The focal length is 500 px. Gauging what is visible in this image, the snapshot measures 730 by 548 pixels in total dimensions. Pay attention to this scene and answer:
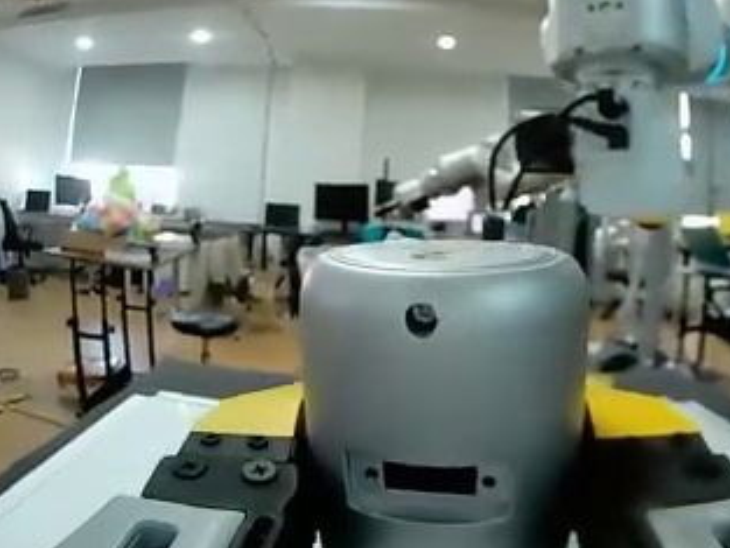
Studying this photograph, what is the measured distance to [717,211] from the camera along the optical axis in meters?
3.731

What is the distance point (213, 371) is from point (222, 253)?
10.308 feet

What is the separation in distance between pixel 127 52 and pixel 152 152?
110.8cm

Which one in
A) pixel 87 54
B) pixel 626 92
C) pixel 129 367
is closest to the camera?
pixel 626 92

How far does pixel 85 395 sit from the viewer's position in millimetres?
1919

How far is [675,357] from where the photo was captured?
202.6cm

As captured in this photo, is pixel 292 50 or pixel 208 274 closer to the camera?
pixel 208 274

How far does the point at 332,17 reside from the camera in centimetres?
367.2

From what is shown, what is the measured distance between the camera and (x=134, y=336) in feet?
9.631

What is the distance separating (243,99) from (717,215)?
15.369 ft

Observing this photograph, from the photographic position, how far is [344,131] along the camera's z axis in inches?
176.64

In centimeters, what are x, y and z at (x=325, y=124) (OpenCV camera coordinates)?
(-39.4, -137.8, 448.4)

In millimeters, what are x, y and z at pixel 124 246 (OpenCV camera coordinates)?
(-983, -71, 1851)

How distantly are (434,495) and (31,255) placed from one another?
5.362 metres

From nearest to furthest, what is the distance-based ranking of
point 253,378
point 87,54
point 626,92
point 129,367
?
point 626,92
point 253,378
point 129,367
point 87,54

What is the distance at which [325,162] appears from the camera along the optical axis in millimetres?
4516

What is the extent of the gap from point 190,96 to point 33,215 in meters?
2.139

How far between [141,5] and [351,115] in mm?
2219

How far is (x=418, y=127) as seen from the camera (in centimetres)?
446.0

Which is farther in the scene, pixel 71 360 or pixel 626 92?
pixel 71 360

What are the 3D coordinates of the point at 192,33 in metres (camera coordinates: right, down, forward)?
(-1.684, -2.099, 3.988)

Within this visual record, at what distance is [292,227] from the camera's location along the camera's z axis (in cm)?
445.6

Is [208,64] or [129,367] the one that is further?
[208,64]
